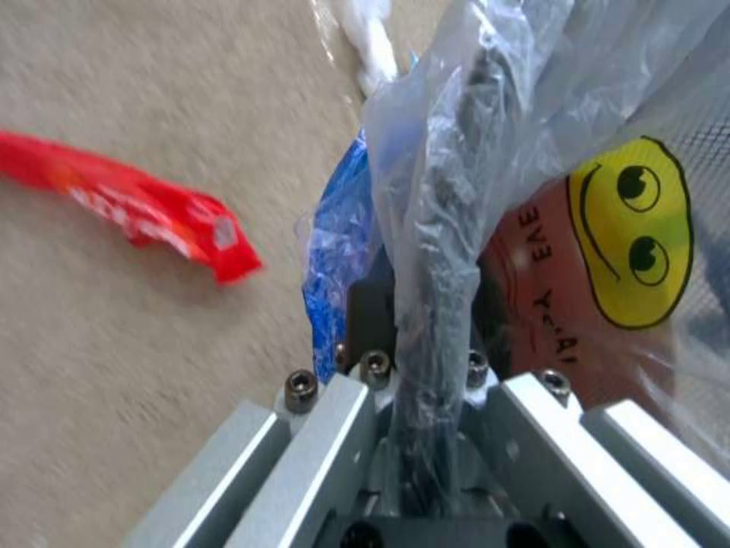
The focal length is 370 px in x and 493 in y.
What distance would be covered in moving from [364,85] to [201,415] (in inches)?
15.79

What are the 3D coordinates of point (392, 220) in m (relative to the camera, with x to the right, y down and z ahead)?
(0.009, -0.012, 0.119)

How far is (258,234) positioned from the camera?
0.42 m

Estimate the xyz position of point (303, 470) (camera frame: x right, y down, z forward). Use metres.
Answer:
(-0.012, 0.028, 0.070)

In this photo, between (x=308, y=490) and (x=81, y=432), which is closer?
(x=308, y=490)

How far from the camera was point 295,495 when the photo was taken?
6.6 cm

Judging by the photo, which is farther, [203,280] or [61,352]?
[203,280]

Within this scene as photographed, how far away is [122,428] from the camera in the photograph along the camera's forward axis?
312mm

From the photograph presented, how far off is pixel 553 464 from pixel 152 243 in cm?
37.7

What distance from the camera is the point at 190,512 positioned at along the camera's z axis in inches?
2.48

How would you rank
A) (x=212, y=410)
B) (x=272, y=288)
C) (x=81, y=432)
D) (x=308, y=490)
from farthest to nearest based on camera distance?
1. (x=272, y=288)
2. (x=212, y=410)
3. (x=81, y=432)
4. (x=308, y=490)

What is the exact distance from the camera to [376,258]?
5.77 inches

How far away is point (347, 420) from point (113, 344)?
12.80 inches

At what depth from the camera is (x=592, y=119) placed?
0.12m

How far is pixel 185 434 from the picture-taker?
33.8 centimetres

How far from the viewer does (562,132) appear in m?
0.12

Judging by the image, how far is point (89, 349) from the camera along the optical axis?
12.27 inches

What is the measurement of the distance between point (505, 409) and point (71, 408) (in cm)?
34.6

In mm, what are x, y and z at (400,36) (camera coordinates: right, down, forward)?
(62, -316, 670)

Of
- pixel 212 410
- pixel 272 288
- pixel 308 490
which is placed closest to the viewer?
pixel 308 490

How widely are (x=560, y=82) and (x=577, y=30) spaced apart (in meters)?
0.01

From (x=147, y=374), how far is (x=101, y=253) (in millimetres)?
91

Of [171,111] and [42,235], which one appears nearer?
[42,235]
